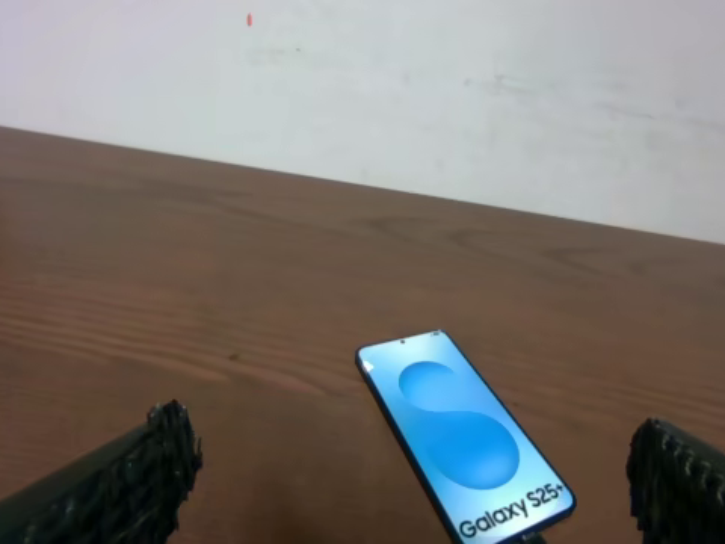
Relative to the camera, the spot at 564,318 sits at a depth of forty-two centimetres.
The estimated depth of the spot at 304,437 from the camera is twenty-nine centimetres.
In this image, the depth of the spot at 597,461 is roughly twenty-nine centimetres.
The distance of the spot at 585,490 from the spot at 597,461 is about three centimetres.
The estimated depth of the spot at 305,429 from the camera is thirty centimetres.
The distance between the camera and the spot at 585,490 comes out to twenty-seven centimetres.
